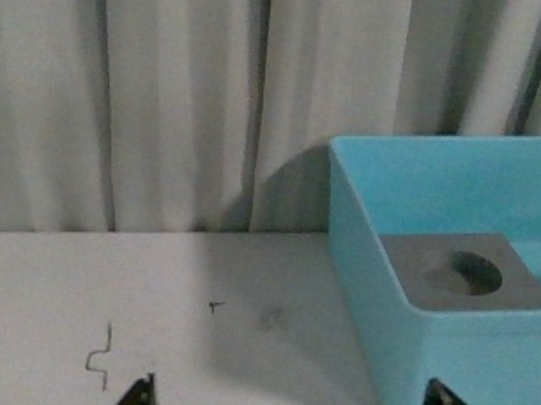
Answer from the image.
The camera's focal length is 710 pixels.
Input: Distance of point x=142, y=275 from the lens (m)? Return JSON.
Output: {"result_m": 0.574}
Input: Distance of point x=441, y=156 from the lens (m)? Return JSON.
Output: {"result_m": 0.600}
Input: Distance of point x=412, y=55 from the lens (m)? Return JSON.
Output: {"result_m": 0.576}
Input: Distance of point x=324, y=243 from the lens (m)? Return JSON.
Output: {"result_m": 0.633}
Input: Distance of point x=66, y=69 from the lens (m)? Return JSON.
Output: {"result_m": 0.541}
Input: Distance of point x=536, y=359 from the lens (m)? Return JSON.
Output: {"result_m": 0.406}
